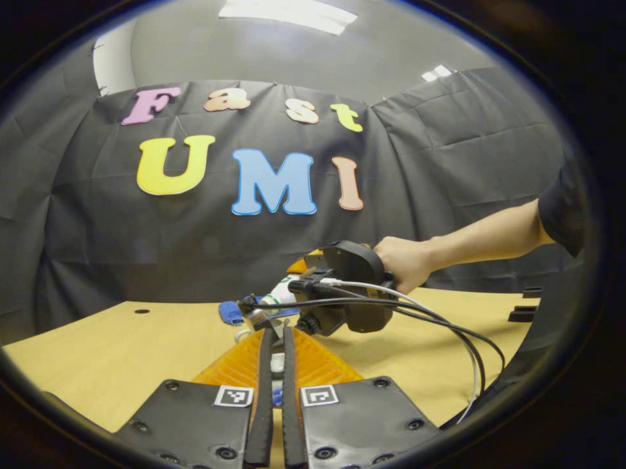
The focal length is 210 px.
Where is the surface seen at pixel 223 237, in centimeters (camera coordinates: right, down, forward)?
(-33.2, 1.2, 74.1)

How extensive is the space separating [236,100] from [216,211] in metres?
0.720

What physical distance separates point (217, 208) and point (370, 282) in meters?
0.688

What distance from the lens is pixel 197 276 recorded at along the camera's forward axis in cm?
69.2

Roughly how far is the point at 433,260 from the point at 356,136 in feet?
3.547

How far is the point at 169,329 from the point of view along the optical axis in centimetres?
38.7

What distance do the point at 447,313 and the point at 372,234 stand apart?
64.1 cm

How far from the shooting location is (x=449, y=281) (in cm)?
72.5

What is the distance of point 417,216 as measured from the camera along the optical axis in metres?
0.992

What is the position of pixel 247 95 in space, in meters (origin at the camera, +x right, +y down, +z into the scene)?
(-0.314, -0.875, 0.874)

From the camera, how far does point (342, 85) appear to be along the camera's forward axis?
1.211 m

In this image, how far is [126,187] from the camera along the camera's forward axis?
581mm

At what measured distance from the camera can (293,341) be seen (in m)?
0.115

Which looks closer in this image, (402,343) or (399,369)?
(399,369)

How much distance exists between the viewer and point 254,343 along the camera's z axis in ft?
0.361

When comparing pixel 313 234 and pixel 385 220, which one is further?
pixel 385 220

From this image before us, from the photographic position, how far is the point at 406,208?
3.349 feet

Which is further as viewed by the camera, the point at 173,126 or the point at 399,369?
the point at 173,126

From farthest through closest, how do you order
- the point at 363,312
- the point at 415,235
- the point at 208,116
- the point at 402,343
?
1. the point at 415,235
2. the point at 208,116
3. the point at 402,343
4. the point at 363,312

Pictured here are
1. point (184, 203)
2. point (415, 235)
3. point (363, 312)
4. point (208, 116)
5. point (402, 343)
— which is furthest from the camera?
point (415, 235)

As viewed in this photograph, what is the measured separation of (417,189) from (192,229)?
1.072 metres

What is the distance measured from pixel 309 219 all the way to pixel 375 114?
3.335 feet

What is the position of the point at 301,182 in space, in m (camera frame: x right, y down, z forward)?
(-0.045, -0.254, 0.886)
